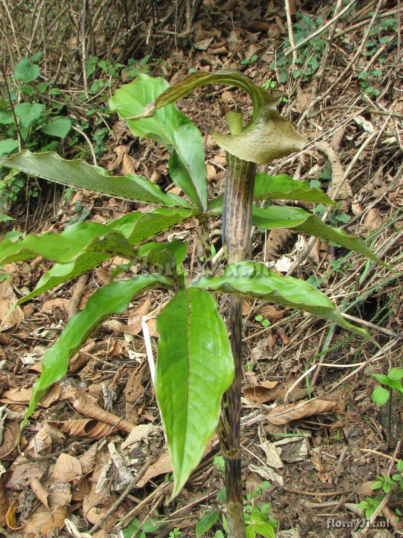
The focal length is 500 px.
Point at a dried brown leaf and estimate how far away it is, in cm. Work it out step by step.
Location: (299, 410)
Edge pixels: (267, 417), (335, 402)
Size in pixels = sqrt((335 - 267)^2 + (417 - 402)^2) = 70 px
True size: about 7.7 cm
Distance from the camera = focal length * true size / size in pixels = 500 * 7.7 / 70 = 55.0 cm
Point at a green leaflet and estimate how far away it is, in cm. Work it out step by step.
Location: (190, 376)
Edge pixels: (174, 495), (195, 290)
Size in pixels = sqrt((195 - 174)^2 + (495 - 290)^2) = 206 px
True size: about 12.2 cm
Distance from the camera = focal length * true size / size in pixels = 500 * 12.2 / 206 = 29.6 cm
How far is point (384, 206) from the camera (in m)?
0.663
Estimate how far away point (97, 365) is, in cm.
64.7
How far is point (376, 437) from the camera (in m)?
0.509
